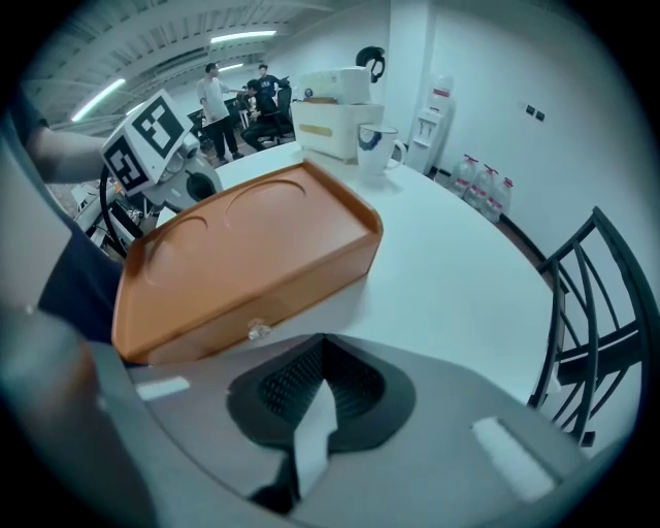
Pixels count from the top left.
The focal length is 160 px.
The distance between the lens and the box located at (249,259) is 10.6 cm.
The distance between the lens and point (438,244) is 19.7 cm.
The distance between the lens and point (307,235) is 11.7 cm.
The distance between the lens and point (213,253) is 10.9 cm.
